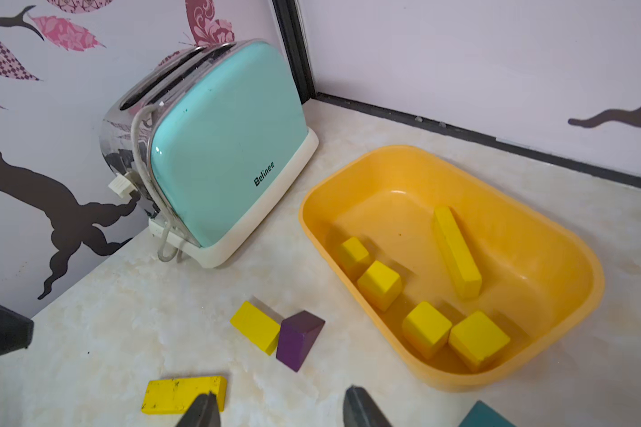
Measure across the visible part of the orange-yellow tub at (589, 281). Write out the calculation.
Actual size ≈ 24.7 cm
Edges: (376, 149), (536, 355)
Size in the image = √((536 − 376)² + (355 − 149)²) = 261 px
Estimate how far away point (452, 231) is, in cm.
30.6
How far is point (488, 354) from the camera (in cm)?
23.4
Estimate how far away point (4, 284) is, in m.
0.505
